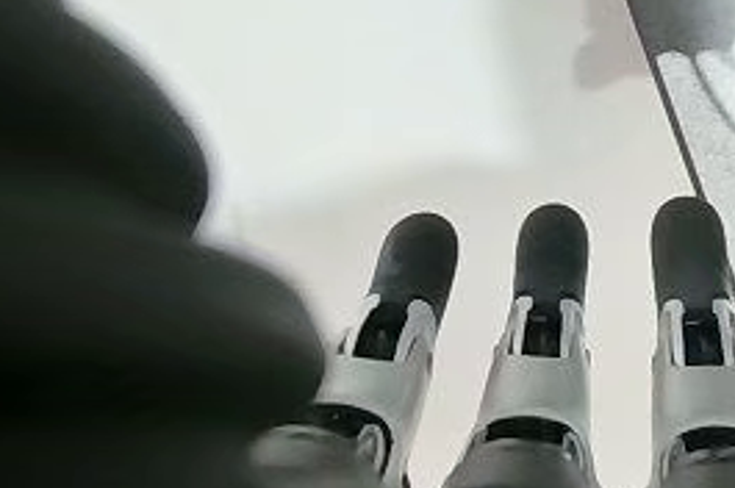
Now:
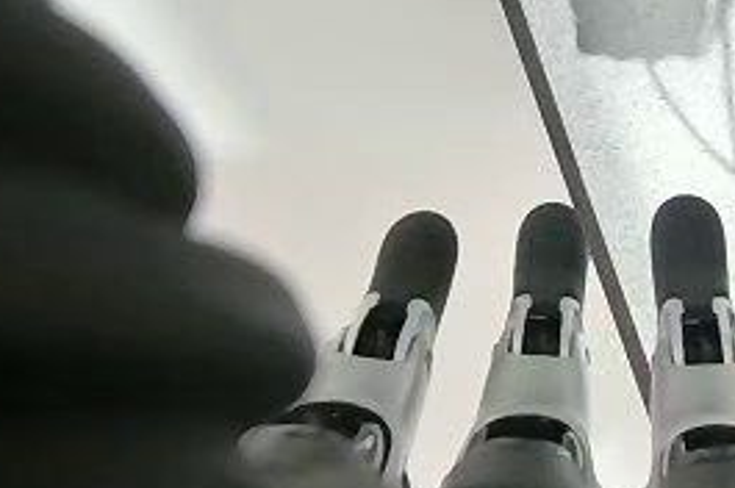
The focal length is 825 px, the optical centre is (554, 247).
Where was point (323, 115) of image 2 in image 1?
[471, 132]
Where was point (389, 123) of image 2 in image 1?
[530, 137]
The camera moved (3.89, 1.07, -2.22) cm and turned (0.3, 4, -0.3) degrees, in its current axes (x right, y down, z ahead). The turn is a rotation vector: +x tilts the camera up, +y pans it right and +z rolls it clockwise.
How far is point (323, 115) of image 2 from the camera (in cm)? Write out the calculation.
Match in image 1: (471, 132)
Lens distortion: small
With the camera's turn undone = (471, 132) rotated by (-0.3, -4, 0.3) degrees = (413, 135)
Shift in x = 413 - 323 = 90 px
Pixels from centre = 413 - 554 = -141 px
Depth = (focal length * move right - pixels from centre * move ahead) / shift = (825 * 3.89 - (-141) * (-2.22)) / 90 = (3209.25 - 313.02) / 90 = 2896.23 / 90 = 32.2 cm
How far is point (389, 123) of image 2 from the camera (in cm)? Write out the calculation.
Match in image 1: (530, 137)
Lens distortion: small
With the camera's turn undone = (530, 137) rotated by (-0.3, -4, 0.3) degrees = (473, 141)
Shift in x = 473 - 389 = 84 px
Pixels from centre = 473 - 554 = -81 px
Depth = (focal length * move right - pixels from centre * move ahead) / shift = (825 * 3.89 - (-81) * (-2.22)) / 84 = (3209.25 - 179.82) / 84 = 3029.43 / 84 = 36.1 cm
